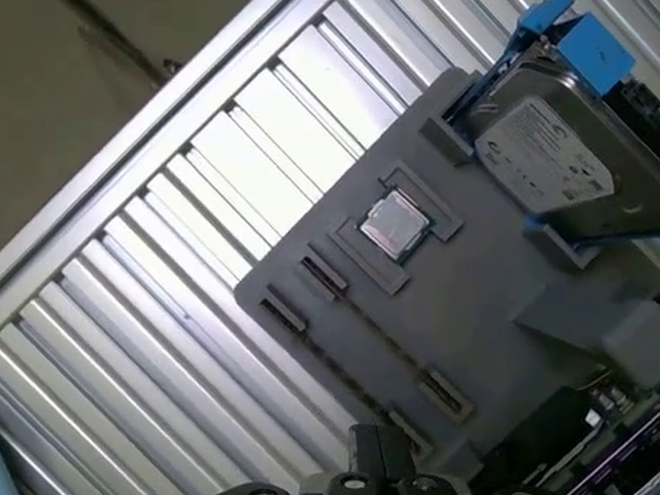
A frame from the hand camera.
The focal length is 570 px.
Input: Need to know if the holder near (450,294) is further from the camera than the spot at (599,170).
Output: Yes
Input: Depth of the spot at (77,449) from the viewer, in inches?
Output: Looks like 14.7 in.
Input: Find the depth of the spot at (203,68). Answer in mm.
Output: Maybe 373 mm.
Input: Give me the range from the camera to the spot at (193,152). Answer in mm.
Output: 377 mm, roughly.
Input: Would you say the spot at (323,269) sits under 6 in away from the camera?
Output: No
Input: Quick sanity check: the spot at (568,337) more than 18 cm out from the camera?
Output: Yes
